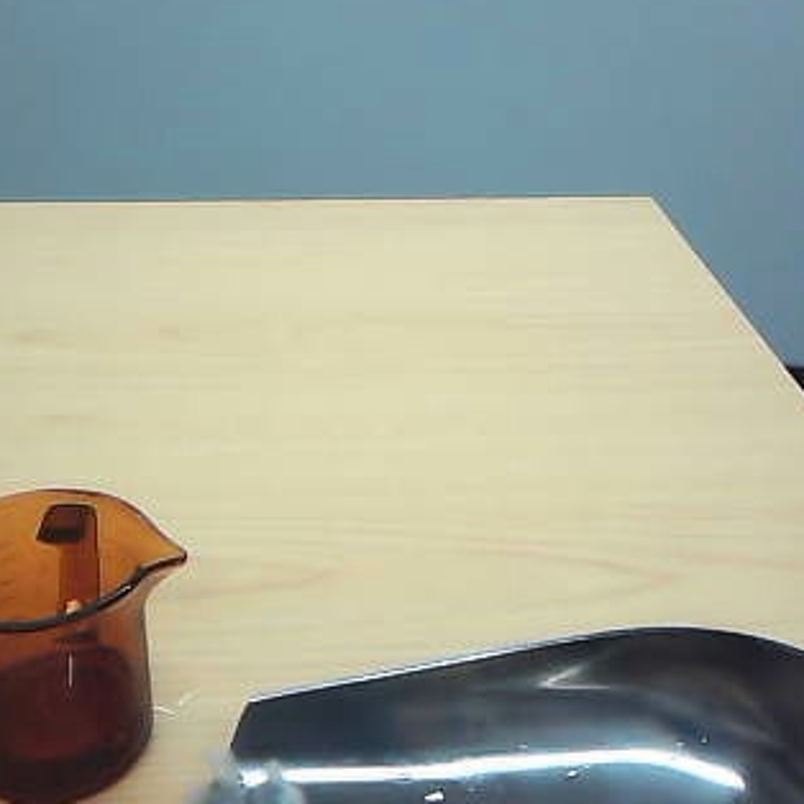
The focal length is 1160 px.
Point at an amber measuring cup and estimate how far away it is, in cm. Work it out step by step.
Position in the image: (39, 582)
Edge pixels: (8, 496), (122, 773)
Size in the image = √((122 - 8)² + (773 - 496)²) = 300 px
Physical size ≈ 7.9 cm
Depth = focal length · physical size / size in the image = 1160 · 7.9 / 300 = 30.5 cm
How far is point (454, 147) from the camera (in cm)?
188.2
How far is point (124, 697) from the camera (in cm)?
30.5
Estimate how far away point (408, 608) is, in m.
0.371
